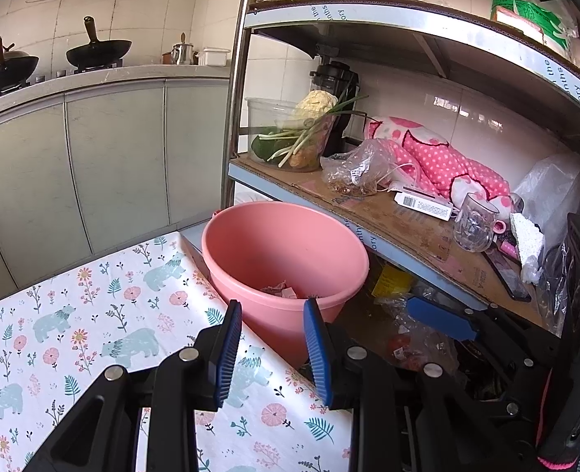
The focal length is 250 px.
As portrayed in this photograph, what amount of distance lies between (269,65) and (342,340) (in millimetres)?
1106

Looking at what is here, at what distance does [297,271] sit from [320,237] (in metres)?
0.084

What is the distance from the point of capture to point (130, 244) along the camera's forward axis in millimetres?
961

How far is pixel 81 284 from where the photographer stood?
234mm

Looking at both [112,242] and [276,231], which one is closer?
[276,231]

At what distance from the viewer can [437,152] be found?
536 mm

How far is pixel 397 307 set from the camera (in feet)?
1.965

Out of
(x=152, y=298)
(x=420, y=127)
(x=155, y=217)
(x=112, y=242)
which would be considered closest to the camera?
(x=152, y=298)

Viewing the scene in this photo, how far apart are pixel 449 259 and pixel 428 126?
1.487ft

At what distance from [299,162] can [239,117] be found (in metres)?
0.190

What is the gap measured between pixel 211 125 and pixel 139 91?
37.9 cm

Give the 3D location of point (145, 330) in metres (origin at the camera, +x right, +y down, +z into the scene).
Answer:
(-0.150, 0.098, 0.222)

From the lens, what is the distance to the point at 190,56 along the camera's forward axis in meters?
0.960

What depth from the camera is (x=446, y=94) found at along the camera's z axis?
0.538 m

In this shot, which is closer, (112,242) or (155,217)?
(112,242)

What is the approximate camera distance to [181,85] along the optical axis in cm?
80.7

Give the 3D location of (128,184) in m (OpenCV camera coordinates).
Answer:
(-0.630, -0.207, 0.838)

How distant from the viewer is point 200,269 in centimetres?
31.5

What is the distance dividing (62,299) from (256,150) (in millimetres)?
491

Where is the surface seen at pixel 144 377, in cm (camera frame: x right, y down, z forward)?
(-4.6, 4.5, 6.3)

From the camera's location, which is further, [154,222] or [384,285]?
[154,222]

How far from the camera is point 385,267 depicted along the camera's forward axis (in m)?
0.668

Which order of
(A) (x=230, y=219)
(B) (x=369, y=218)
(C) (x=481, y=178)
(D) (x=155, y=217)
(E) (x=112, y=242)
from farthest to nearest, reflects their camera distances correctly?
(D) (x=155, y=217), (E) (x=112, y=242), (C) (x=481, y=178), (B) (x=369, y=218), (A) (x=230, y=219)
